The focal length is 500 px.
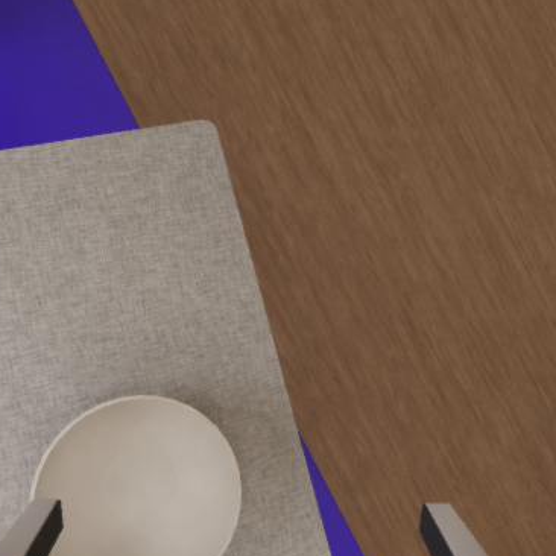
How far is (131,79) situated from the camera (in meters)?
1.412

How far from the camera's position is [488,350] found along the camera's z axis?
5.183 feet

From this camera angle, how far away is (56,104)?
476 mm

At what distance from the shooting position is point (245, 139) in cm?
147.5

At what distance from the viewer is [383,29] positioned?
1665mm

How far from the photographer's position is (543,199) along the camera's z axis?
172.9 centimetres

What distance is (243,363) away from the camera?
1.575ft

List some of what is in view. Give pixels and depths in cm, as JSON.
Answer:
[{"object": "bowl", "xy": [139, 500], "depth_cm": 42.9}]

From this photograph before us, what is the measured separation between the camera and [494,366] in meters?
1.576
